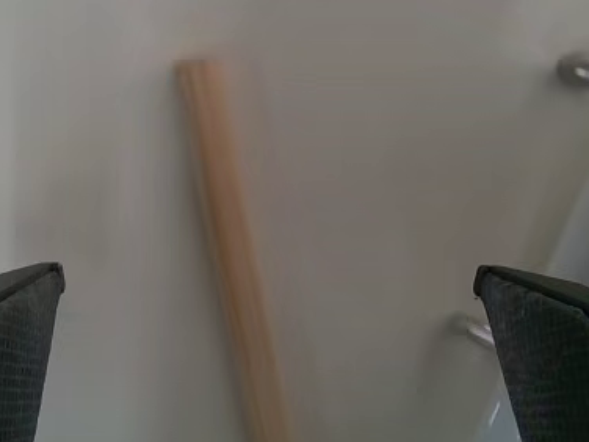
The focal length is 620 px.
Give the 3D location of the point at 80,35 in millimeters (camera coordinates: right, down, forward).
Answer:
(-36, -32, 103)

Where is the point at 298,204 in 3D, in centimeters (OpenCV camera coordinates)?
(0.0, -0.3, 11.8)

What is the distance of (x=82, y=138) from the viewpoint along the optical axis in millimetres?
105

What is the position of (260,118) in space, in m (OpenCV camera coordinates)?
(-0.006, -0.019, 0.113)

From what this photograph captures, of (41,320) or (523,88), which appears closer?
(41,320)

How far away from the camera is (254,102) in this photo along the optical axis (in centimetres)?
11.2

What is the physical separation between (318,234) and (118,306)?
0.132 ft

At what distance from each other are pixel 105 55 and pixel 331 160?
46mm

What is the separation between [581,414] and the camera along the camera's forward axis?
7.8cm

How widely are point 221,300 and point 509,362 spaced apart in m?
0.051

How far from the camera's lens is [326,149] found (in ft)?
0.393

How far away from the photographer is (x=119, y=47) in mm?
105

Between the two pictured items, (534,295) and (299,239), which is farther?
(299,239)

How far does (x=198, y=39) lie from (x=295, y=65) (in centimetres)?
1.9

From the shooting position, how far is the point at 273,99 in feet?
0.372

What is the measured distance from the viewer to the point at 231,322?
120 millimetres

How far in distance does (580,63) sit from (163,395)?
0.339ft

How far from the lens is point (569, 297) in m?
0.083

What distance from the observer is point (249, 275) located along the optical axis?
119 millimetres
